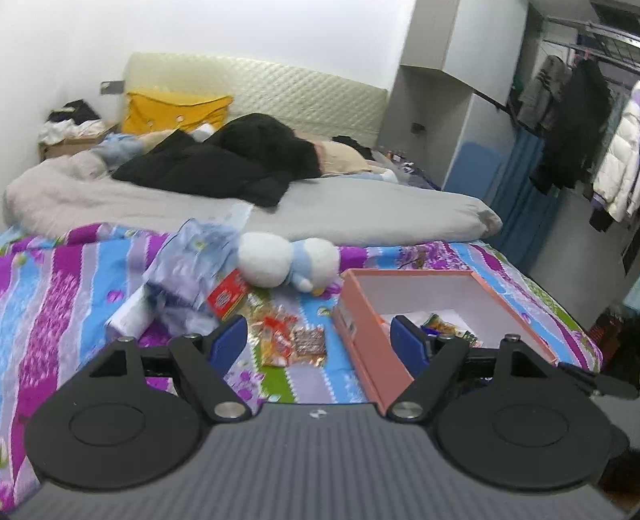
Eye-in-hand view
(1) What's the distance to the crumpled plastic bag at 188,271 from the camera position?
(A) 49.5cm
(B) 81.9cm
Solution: A
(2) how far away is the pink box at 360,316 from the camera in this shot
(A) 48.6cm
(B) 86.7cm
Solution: A
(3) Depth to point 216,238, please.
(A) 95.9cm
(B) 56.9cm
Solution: B
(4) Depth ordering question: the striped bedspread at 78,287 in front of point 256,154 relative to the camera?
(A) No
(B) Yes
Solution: B
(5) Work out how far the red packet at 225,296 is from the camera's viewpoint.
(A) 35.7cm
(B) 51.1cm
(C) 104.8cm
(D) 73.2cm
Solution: B
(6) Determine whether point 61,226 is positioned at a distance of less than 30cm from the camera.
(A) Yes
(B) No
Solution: B
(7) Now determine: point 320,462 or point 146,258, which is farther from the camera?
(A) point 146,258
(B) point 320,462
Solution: A
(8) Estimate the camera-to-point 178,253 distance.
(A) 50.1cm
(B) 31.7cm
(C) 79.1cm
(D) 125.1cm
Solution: A
